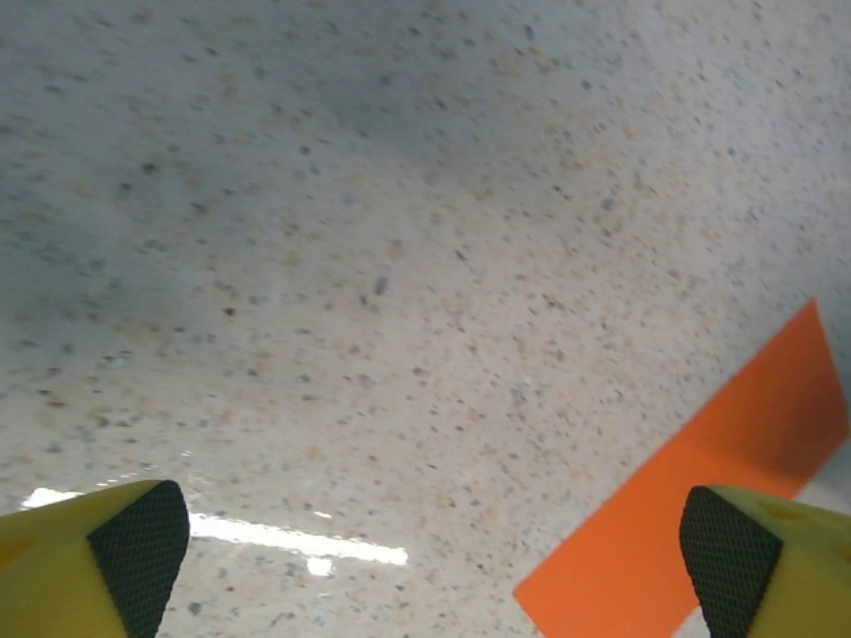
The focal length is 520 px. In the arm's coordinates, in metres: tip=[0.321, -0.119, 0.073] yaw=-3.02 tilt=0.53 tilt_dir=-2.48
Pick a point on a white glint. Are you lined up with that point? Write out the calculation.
White glint: pixel (314, 545)
Spot straight below the gripper: (334, 395)
Error right in the picture ≈ -0.008 m
Error up in the picture ≈ -0.047 m
Picture right, in the arm's axes = (cos(yaw), sin(yaw)) = (cos(-3.02), sin(-3.02)) = (-0.993, -0.121)
Picture up, in the arm's axes = (-sin(yaw), cos(yaw)) = (0.121, -0.993)
Move = error right × picture right + error up × picture up = -0.008 × (-0.993, -0.121) + (-0.047) × (0.121, -0.993) = (0.002, 0.048) m
New position = tip + move = (0.321, -0.119) + (0.002, 0.048) = (0.323, -0.071) m
Length of the move = √(0.002² + 0.048²) = 0.048 m
Lined up (within 0.02 m)? 0.048 ≥ 0.02, so no
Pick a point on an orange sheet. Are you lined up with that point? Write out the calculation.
Orange sheet: pixel (616, 581)
Spot straight below the gripper: (334, 395)
Error right in the picture ≈ 0.118 m
Error up in the picture ≈ -0.104 m
Picture right, in the arm's axes = (cos(yaw), sin(yaw)) = (cos(-3.02), sin(-3.02)) = (-0.993, -0.121)
Picture up, in the arm's axes = (-sin(yaw), cos(yaw)) = (0.121, -0.993)
Move = error right × picture right + error up × picture up = 0.118 × (-0.993, -0.121) + (-0.104) × (0.121, -0.993) = (-0.130, 0.089) m
New position = tip + move = (0.321, -0.119) + (-0.130, 0.089) = (0.191, -0.030) m
Length of the move = √((-0.130)² + 0.089²) = 0.158 m
Lined up (within 0.02 m)? 0.158 ≥ 0.02, so no
